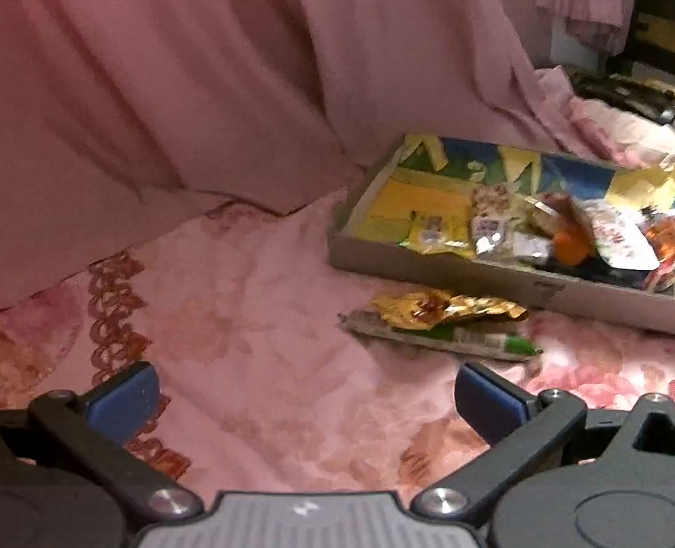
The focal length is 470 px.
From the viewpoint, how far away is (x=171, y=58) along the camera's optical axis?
0.419 m

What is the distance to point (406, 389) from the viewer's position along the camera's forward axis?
29.8cm

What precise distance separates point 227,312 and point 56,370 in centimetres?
13.9

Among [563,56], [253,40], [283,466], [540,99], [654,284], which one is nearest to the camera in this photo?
[283,466]

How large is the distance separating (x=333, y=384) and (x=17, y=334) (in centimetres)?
24.9

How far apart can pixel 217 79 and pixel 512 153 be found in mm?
357

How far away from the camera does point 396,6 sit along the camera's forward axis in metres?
0.538

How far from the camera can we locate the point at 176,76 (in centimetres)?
43.0

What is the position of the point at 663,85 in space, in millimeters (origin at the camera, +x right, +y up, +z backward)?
(605, 333, -645)

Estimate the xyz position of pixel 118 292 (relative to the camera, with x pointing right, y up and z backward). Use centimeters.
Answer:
(-17.9, -1.6, -35.1)

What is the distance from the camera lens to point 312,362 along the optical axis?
0.315 meters

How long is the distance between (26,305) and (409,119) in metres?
0.515

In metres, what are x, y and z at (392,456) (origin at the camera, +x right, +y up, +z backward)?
(0.033, -0.107, -0.258)

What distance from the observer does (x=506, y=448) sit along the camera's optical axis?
7.8cm

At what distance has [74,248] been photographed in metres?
0.386

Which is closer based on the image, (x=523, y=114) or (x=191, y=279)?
(x=191, y=279)

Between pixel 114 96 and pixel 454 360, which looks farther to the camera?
pixel 114 96

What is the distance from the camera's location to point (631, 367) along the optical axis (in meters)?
0.303

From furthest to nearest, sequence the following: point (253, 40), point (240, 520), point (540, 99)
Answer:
point (540, 99) > point (253, 40) > point (240, 520)

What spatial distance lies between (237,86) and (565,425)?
0.500 metres

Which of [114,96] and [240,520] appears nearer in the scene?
[240,520]

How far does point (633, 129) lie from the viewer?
52.8 centimetres

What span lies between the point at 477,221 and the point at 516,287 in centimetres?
7.8
